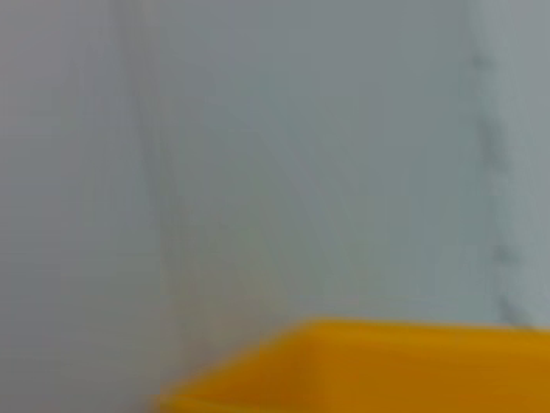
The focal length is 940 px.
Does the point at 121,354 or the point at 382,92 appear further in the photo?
the point at 382,92

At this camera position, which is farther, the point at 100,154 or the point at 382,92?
the point at 382,92

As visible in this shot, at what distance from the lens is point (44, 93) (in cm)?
41.7

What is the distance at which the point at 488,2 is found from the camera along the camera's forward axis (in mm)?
783

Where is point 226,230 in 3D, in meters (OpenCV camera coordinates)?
(-0.027, 0.013, 0.513)

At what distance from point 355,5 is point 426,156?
13.3cm

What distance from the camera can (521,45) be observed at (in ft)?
2.55

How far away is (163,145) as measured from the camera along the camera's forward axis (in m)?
0.48

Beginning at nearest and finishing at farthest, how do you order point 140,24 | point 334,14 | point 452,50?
point 140,24 < point 334,14 < point 452,50

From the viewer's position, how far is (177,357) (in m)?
0.47

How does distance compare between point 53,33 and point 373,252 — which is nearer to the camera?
point 53,33

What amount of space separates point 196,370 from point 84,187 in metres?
0.12

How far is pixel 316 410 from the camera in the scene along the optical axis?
536 mm

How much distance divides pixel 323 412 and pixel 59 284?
0.640 feet

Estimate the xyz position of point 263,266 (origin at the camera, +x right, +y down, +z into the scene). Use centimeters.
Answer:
(-0.7, 3.4, 53.7)

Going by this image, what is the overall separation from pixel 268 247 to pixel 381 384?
0.10 meters

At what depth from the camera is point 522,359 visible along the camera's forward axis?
0.47 meters

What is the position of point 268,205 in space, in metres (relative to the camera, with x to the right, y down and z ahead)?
(-0.004, 0.000, 0.545)

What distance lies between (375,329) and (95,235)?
169mm

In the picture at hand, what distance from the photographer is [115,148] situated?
0.45m

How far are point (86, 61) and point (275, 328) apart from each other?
7.59 inches

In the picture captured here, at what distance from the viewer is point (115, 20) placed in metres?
0.46

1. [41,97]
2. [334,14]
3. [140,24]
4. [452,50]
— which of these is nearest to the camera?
[41,97]
